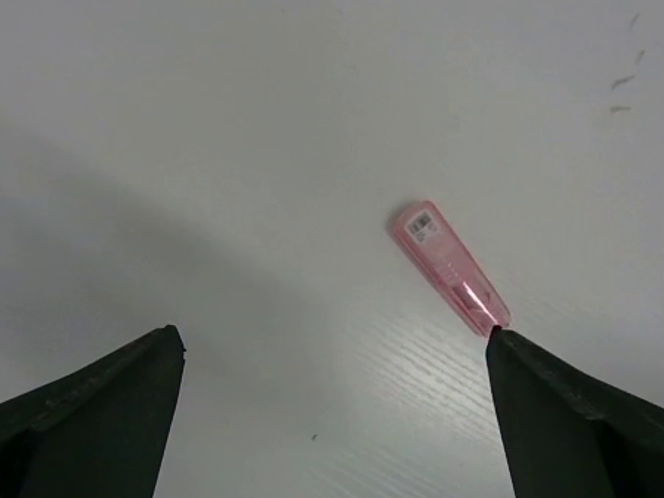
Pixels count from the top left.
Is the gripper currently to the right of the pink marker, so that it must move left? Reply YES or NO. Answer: NO
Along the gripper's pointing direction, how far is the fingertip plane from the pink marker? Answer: ~120 millimeters
